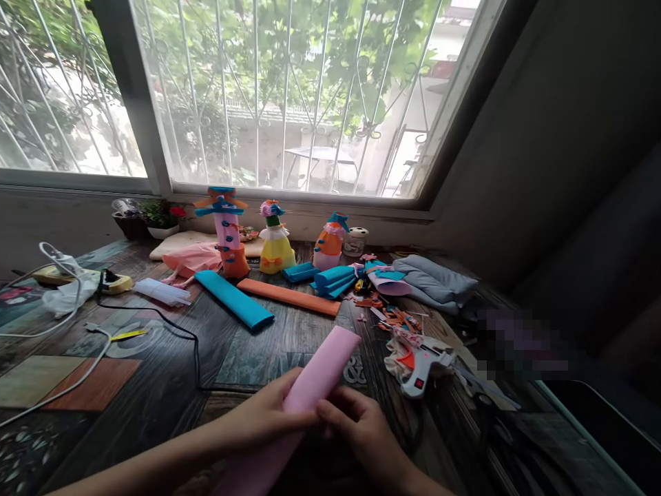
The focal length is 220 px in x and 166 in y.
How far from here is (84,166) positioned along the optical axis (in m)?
1.886

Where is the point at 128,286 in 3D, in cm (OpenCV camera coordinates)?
(-46.4, 11.8, 45.1)

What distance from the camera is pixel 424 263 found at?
630mm

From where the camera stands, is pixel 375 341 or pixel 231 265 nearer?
pixel 375 341

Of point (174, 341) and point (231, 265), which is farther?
point (231, 265)

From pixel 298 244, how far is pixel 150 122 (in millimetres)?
648

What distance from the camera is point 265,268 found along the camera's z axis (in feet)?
1.880

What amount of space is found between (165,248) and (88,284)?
0.696ft

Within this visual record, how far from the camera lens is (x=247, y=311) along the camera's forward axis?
0.412 meters

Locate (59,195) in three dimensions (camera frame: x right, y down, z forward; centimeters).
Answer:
(-90.9, -23.4, 62.9)

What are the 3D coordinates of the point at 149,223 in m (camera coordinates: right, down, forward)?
(-0.603, -0.107, 0.655)

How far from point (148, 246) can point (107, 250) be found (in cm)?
10.1

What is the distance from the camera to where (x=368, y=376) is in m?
0.354

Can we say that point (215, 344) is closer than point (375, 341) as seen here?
Yes

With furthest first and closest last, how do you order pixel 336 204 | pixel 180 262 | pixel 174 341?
pixel 336 204 → pixel 180 262 → pixel 174 341

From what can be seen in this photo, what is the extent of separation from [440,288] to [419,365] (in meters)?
0.265

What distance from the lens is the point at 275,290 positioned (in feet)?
1.615

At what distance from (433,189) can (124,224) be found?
1058 mm

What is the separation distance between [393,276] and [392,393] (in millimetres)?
293

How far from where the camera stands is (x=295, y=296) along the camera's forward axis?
1.578 feet

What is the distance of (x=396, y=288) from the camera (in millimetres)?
528

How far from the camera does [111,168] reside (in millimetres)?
2226

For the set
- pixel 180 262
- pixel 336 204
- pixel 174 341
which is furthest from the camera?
pixel 336 204
